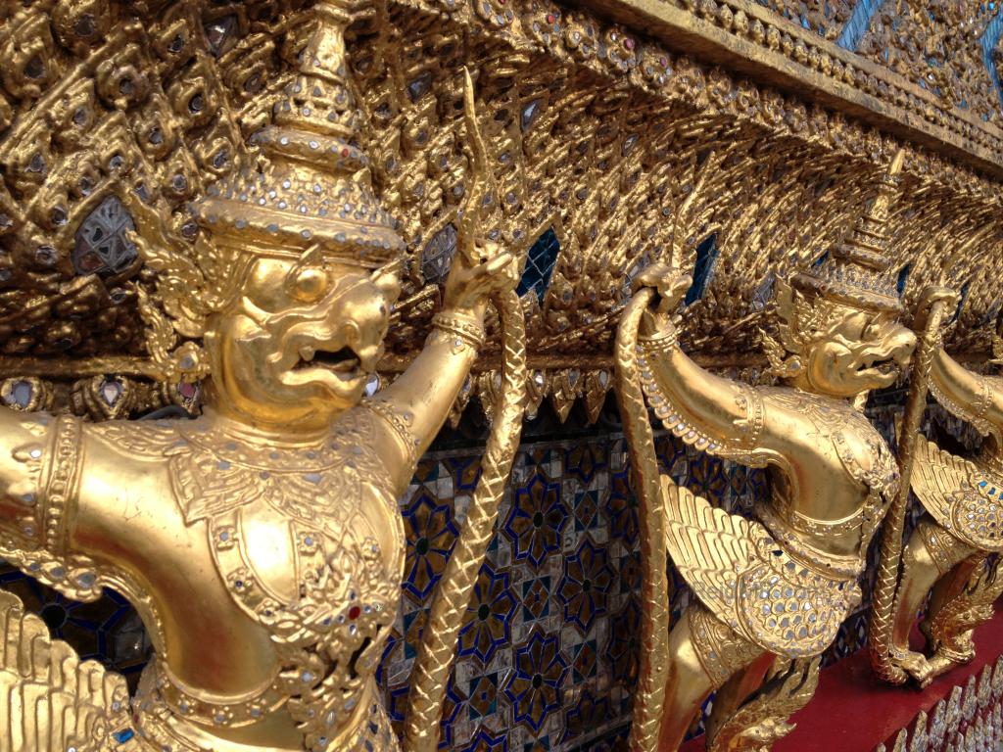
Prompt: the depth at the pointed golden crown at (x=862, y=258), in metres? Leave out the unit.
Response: 2.1

